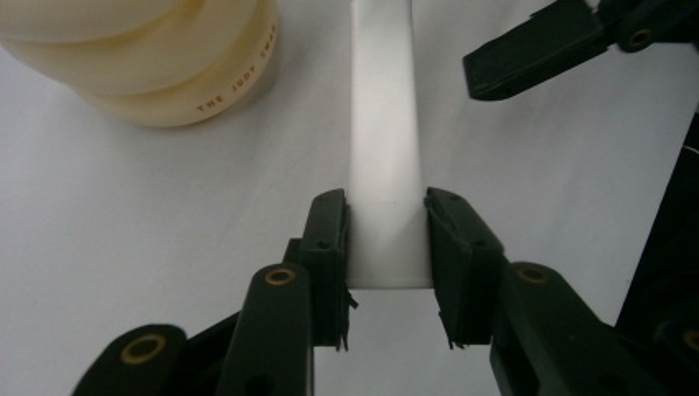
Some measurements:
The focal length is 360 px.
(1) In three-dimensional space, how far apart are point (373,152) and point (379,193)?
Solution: 1.0 centimeters
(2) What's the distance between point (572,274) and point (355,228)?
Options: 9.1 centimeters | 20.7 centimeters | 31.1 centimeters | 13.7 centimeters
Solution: 13.7 centimeters
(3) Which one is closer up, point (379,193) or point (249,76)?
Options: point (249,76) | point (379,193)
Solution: point (379,193)
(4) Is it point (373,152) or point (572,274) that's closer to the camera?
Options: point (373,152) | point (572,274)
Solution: point (373,152)
